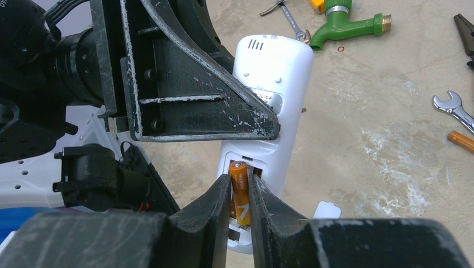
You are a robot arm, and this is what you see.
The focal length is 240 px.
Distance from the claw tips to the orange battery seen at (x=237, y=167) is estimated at 1.0 centimetres.
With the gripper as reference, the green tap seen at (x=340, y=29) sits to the right.
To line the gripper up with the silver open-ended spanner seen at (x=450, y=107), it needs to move 23.3 centimetres right.
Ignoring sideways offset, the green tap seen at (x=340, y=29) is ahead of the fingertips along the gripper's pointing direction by 25.9 centimetres.
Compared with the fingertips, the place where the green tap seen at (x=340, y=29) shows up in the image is higher.
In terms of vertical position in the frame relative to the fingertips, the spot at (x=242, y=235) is further down.
